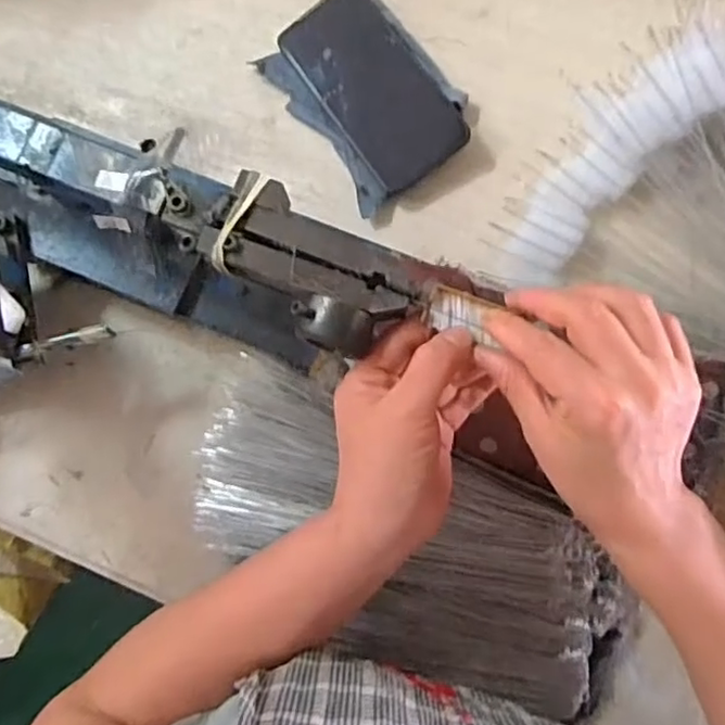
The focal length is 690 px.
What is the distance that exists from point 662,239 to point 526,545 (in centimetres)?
25.2

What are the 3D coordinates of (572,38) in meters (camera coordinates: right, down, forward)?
(0.166, -0.256, 0.550)

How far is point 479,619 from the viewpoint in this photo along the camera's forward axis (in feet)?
1.52

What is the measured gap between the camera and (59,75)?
57.2cm

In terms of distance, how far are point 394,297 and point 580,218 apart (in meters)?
0.21

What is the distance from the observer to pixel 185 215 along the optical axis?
0.38 metres

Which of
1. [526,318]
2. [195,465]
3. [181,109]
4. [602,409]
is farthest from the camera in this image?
[181,109]

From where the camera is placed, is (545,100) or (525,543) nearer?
(525,543)

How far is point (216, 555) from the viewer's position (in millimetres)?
486

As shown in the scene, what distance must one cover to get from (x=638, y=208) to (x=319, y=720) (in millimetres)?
415

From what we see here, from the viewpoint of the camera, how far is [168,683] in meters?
0.34

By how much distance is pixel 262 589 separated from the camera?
0.35 meters

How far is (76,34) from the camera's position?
57.7 centimetres

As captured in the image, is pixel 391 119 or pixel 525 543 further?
pixel 391 119

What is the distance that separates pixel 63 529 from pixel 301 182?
32.3 centimetres

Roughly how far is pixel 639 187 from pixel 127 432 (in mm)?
428

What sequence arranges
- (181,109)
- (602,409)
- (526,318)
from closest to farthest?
(602,409) → (526,318) → (181,109)

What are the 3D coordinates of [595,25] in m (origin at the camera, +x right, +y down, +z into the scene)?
(0.184, -0.266, 0.550)

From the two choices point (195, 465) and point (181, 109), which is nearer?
point (195, 465)

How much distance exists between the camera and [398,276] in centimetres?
35.9

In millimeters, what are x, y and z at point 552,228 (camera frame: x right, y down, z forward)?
(139, -97, 504)

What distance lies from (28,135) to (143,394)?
21.0cm

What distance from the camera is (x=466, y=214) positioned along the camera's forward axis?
1.727 feet
